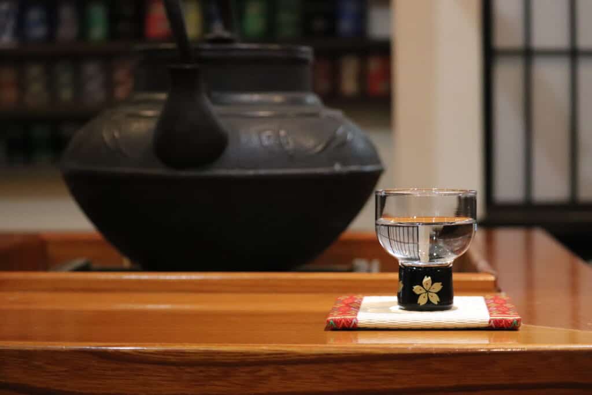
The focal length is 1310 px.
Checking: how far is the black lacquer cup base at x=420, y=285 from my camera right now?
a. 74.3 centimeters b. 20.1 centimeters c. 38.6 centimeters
a
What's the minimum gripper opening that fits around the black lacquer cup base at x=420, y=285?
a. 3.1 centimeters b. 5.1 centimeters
a
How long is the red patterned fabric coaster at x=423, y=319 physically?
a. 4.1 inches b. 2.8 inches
a
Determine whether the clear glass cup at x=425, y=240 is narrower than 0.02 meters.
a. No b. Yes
a
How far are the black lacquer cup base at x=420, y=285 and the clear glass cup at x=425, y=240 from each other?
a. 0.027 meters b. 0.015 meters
a
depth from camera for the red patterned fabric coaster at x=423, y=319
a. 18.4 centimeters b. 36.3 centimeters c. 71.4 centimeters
c
